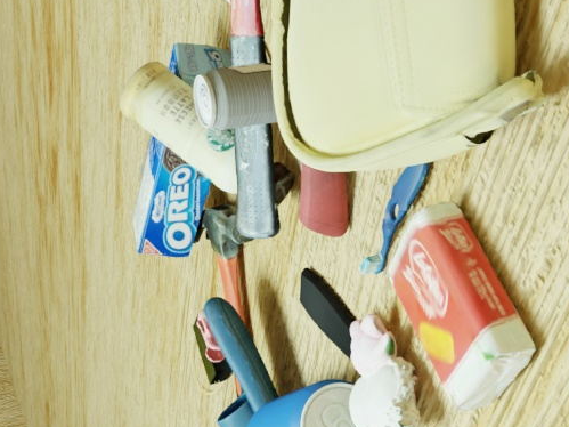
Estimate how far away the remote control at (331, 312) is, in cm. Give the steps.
Edge pixels: (304, 269), (349, 356)
True span across the view ≈ 8.2 cm
Span in the image = √((349 - 304)² + (356 - 269)²) = 98 px
Focal length ≈ 1050 px
Distance from the camera = focal length × true span / span in the image = 1050 × 8.2 / 98 = 87.9 cm
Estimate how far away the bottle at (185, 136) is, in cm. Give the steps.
Edge pixels: (122, 90), (236, 177)
True span across the view ≈ 12.4 cm
Span in the image = √((236 - 122)² + (177 - 90)²) = 143 px
Distance from the camera = focal length × true span / span in the image = 1050 × 12.4 / 143 = 91.0 cm
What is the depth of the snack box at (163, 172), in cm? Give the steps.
Edge pixels: (205, 44), (160, 255)
True span across the view ≈ 21.1 cm
Span in the image = √((205 - 160)² + (255 - 44)²) = 216 px
Distance from the camera = focal length × true span / span in the image = 1050 × 21.1 / 216 = 102.6 cm
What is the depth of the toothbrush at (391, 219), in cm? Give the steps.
Edge pixels: (418, 164), (366, 273)
True span across the view ≈ 8.5 cm
Span in the image = √((418 - 366)² + (273 - 164)²) = 121 px
Distance from the camera = focal length × true span / span in the image = 1050 × 8.5 / 121 = 73.8 cm
